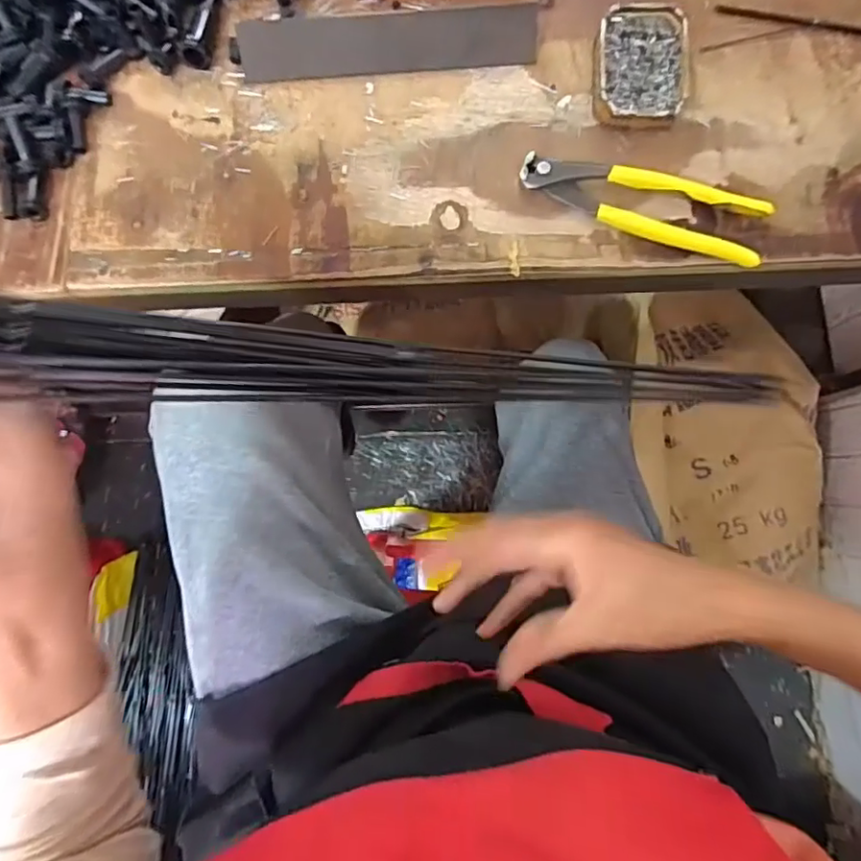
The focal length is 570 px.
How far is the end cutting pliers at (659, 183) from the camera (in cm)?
39.2
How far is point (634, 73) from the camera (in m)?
0.398
